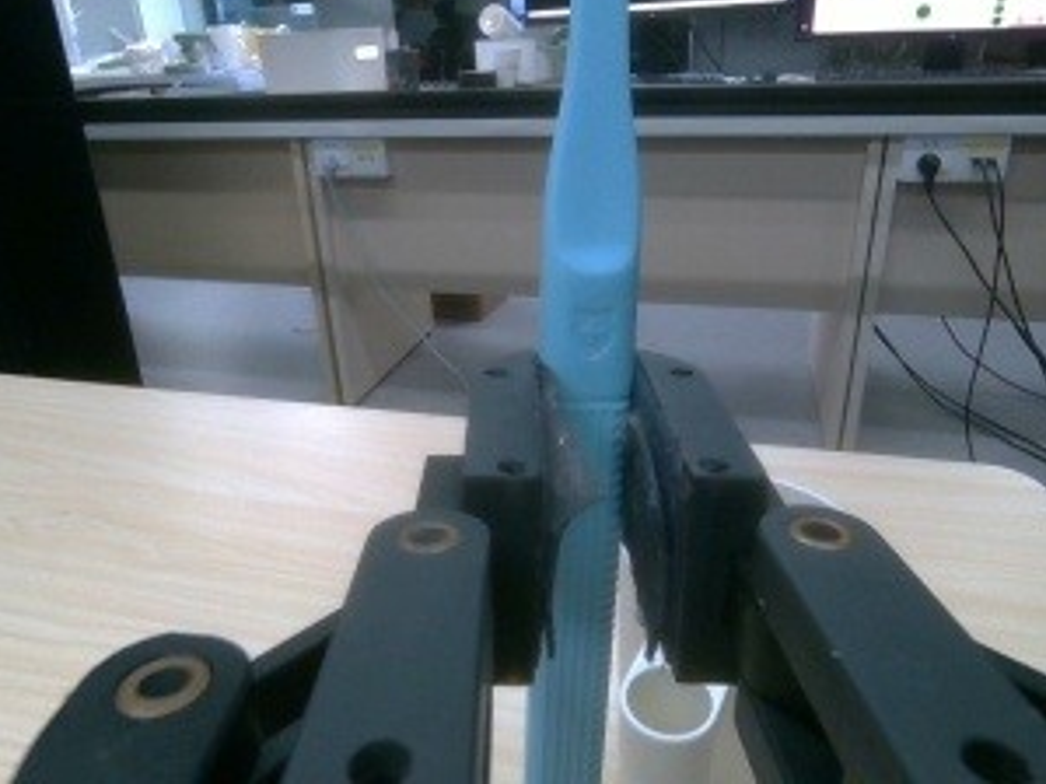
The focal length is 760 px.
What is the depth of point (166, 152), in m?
1.601
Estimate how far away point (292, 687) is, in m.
0.065
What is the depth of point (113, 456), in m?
0.473
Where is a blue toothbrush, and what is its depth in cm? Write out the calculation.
Pixel: (592, 208)
Edges: (542, 362), (630, 365)
Span in pixels = sqrt((630 - 542)^2 + (365 - 362)^2) = 88 px
True span: about 1.1 cm
Depth = focal length * true span / span in pixels = 760 * 1.1 / 88 = 9.5 cm
